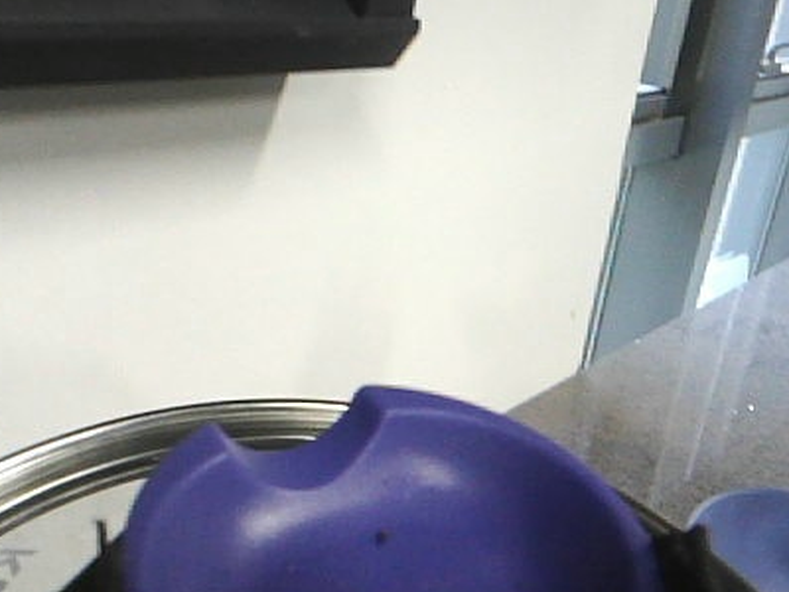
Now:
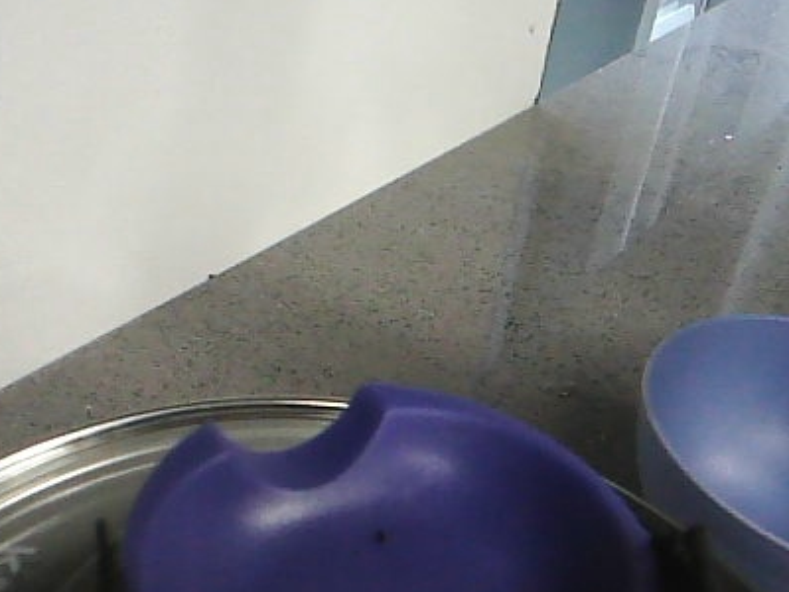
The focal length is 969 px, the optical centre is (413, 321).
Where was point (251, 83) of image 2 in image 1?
[335, 374]
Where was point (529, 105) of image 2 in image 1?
[574, 372]
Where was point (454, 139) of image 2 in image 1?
[505, 404]
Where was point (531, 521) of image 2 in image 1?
moved
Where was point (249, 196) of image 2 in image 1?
hidden
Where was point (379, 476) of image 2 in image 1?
moved
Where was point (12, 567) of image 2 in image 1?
moved
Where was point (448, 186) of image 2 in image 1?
hidden
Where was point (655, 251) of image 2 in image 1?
[676, 515]
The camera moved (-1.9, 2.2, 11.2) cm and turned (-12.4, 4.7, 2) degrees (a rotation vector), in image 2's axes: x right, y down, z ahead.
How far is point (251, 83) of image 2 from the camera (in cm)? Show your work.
Match in image 1: (335, 374)
Lens distortion: small
With the camera's turn undone = (335, 374) rotated by (12.4, -4.7, -2) degrees = (251, 166)
Parallax in y = 166 - 83 = 83 px
Pixels from centre = 166 - 321 = -155 px
Depth = (focal length · move down - pixels from centre · move ahead) / parallax = (969 · 2.2 - (-155) · 11.2) / 83 = (2131.8 - (-1736)) / 83 = 3867.8 / 83 = 46.6 cm
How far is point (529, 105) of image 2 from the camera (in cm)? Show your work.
Match in image 1: (574, 372)
Lens distortion: small
With the camera's turn undone = (574, 372) rotated by (12.4, -4.7, -2) degrees = (492, 157)
Parallax in y = 157 - 105 = 52 px
Pixels from centre = 157 - 321 = -164 px
Depth = (focal length · move down - pixels from centre · move ahead) / parallax = (969 · 2.2 - (-164) · 11.2) / 52 = (2131.8 - (-1836.8)) / 52 = 3968.6 / 52 = 76.3 cm
